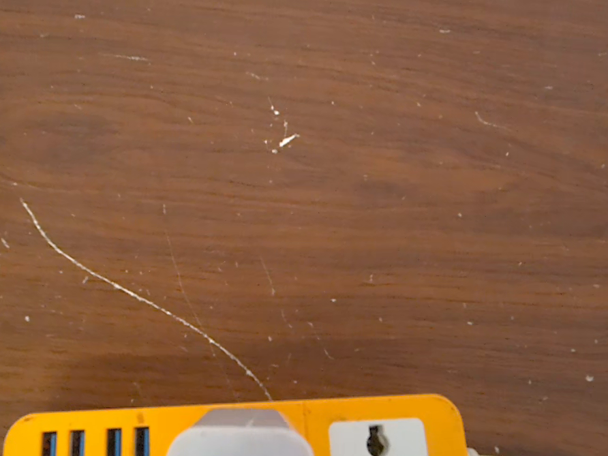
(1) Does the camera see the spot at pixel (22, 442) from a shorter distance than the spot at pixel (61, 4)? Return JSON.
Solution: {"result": true}
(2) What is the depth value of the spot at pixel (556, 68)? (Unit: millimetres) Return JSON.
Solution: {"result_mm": 276}
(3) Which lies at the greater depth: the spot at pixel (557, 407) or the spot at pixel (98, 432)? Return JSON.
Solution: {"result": "spot at pixel (557, 407)"}
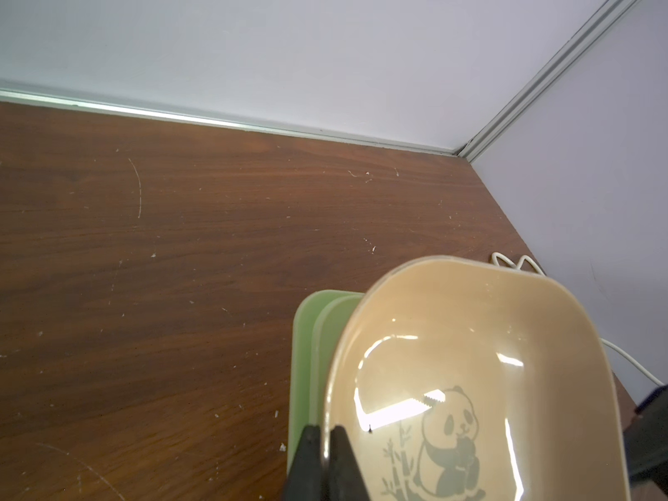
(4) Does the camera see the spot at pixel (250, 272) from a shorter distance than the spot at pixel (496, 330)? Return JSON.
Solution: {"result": false}
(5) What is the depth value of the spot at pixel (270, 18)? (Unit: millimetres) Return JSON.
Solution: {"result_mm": 325}
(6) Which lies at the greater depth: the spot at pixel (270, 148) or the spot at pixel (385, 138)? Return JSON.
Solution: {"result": "spot at pixel (385, 138)"}
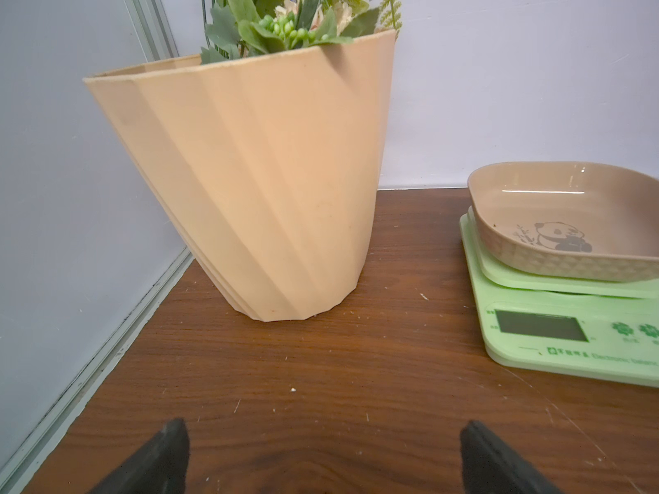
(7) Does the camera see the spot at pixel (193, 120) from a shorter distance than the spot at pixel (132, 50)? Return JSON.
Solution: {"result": true}
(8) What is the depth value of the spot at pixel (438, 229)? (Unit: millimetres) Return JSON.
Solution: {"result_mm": 350}
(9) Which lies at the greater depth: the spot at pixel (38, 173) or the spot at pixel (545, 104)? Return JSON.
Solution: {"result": "spot at pixel (545, 104)"}
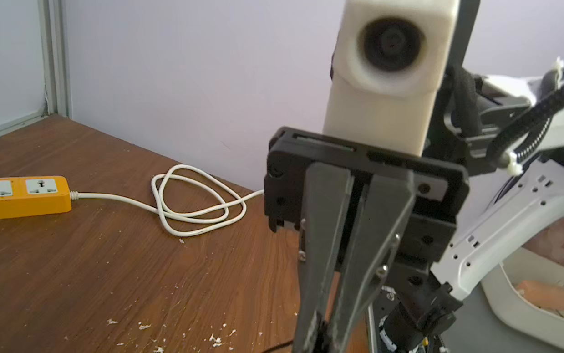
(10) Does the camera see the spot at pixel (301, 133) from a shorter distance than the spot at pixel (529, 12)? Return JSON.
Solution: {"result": true}
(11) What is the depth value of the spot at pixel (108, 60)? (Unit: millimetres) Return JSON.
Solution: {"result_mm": 674}
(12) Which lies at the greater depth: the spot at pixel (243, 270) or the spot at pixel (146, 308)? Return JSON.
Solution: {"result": "spot at pixel (243, 270)"}
